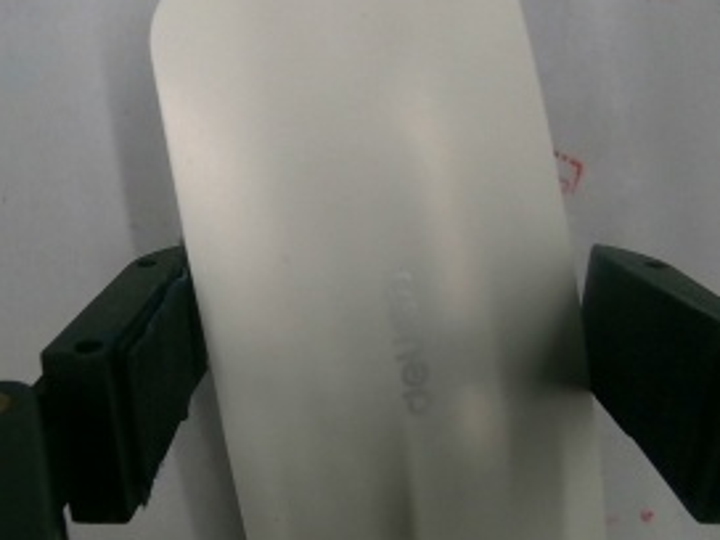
the surface at (43, 107) or the surface at (152, 276) in front ... The surface at (152, 276).
the eraser at (379, 279) z-depth ... 10.0 cm.
the surface at (207, 183) → the eraser at (379, 279) length ... 3.3 cm.
